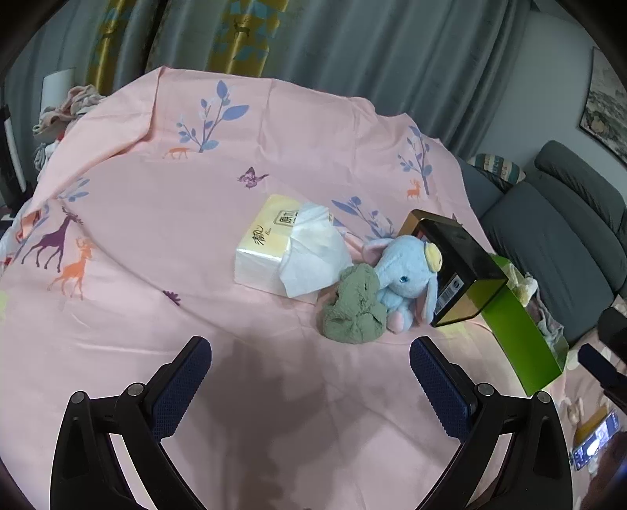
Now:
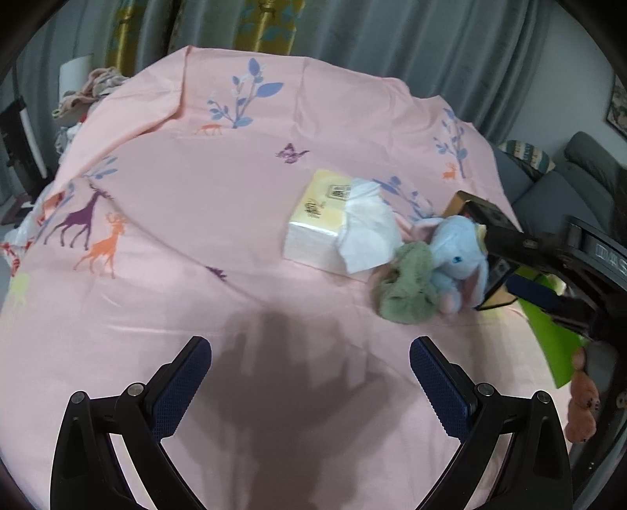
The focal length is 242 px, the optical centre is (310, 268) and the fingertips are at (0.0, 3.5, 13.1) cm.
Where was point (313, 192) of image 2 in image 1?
[262, 219]
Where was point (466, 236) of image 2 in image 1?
[413, 256]
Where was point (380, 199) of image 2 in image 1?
[330, 222]
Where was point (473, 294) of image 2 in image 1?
[423, 312]
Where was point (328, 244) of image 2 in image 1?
[273, 270]
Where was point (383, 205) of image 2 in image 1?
[333, 228]
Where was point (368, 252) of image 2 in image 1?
[309, 276]
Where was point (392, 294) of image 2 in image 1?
[332, 316]
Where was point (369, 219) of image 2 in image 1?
[314, 243]
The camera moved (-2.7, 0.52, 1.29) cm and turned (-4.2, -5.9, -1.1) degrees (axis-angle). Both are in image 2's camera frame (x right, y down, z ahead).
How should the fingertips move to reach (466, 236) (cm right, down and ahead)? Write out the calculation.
Same point in image 1: (413, 256)
Lens distortion: too large to triangulate
Depth by eye ≈ 19.9 cm
Right of the camera ≈ 15.2 cm
Down from the camera ≈ -3.1 cm
From the fingertips = (right, down, depth) - fingertips = (15.2, -3.1, 19.9) - (0.0, 3.5, 13.1) = (15.2, -6.6, 6.8) cm
Would closing now pinch that exact spot? no
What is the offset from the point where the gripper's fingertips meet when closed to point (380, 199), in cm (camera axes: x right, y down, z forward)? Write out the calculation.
Same point in image 1: (330, 222)
Lens distortion: too large to triangulate
Depth by eye ≈ 25.4 cm
Right of the camera ≈ 7.7 cm
Down from the camera ≈ -7.7 cm
From the fingertips = (right, down, depth) - fingertips = (7.7, -7.7, 25.4) - (0.0, 3.5, 13.1) = (7.7, -11.2, 12.3) cm
Would closing now pinch that exact spot? no
